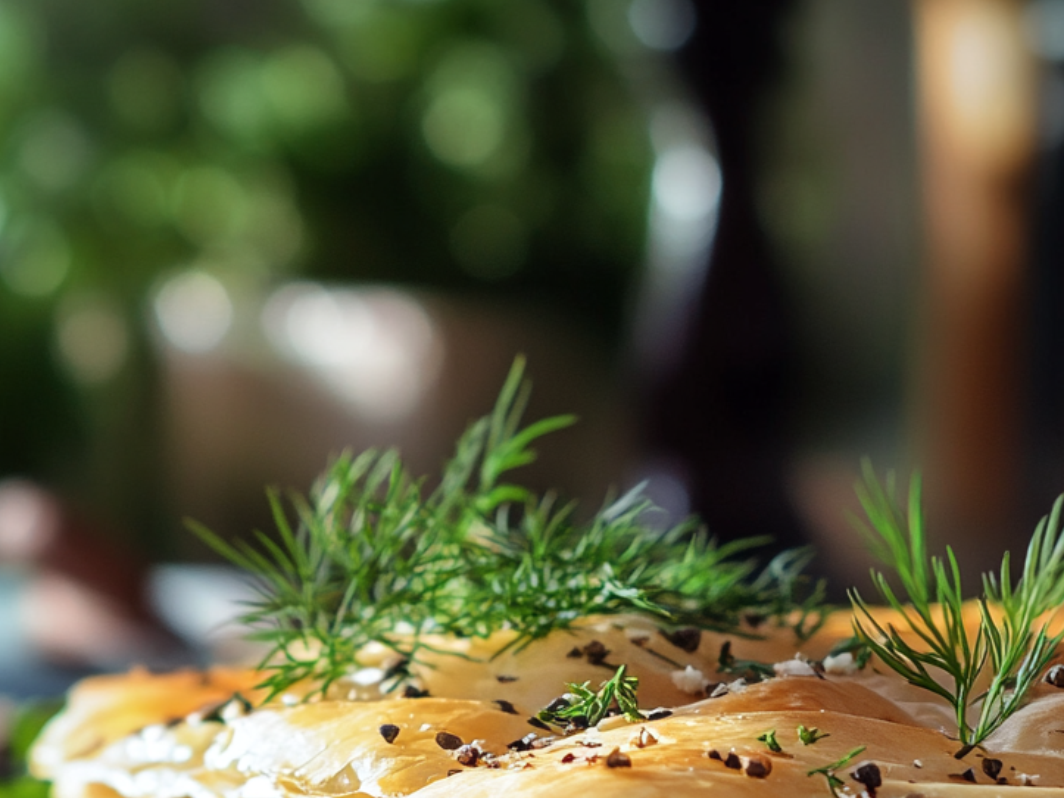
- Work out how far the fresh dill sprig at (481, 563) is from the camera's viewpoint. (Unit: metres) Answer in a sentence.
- Measured from the camera, the fresh dill sprig at (481, 563) is 0.310 m away.
